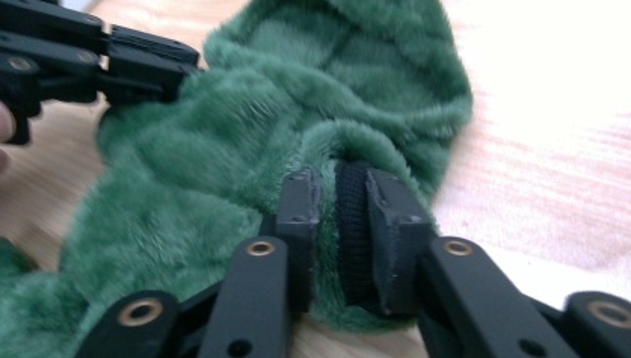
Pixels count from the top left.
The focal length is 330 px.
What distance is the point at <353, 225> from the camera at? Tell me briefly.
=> Close to 3.6 inches.
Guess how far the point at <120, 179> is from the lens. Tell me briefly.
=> Depth: 4.7 inches.
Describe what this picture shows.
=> Black gripper jaws pinch a fuzzy green piece of fabric on a light wood-grain surface, with another black gripper at the upper left.
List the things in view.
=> Green fuzzy fabric, black grippers, wood-grain surface
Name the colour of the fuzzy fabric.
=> Green
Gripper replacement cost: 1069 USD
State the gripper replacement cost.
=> 1069 USD
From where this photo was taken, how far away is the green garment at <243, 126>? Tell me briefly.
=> Maybe 5.1 inches.
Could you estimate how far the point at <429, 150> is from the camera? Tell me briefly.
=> 4.4 inches or so.
